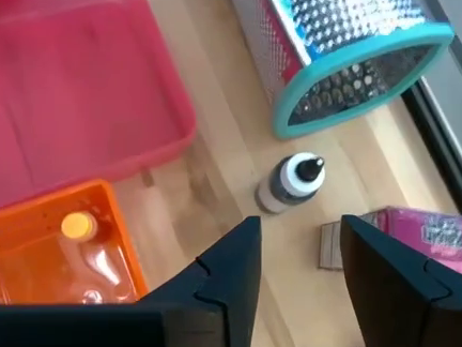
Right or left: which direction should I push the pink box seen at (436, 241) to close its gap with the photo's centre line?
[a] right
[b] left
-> [b] left
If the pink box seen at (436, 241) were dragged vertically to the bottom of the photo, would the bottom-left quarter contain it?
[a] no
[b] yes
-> [a] no
